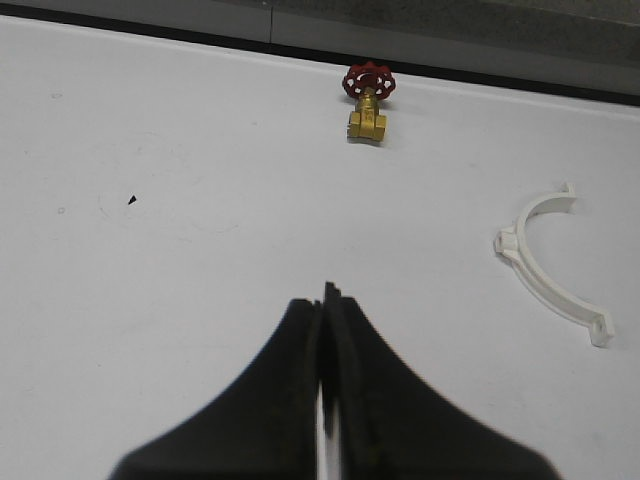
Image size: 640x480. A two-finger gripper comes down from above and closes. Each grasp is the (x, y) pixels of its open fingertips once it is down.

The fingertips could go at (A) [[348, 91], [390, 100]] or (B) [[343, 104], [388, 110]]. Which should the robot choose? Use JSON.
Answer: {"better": "B", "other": "slips"}

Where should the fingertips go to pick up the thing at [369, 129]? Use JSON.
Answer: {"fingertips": [[344, 104], [388, 112]]}

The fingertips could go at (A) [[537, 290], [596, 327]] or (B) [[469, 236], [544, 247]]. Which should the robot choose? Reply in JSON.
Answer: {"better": "B", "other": "too_narrow"}

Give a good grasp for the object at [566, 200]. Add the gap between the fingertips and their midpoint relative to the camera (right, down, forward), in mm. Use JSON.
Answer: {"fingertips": [[478, 249], [542, 265]], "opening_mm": 52, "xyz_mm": [154, 32, 400]}

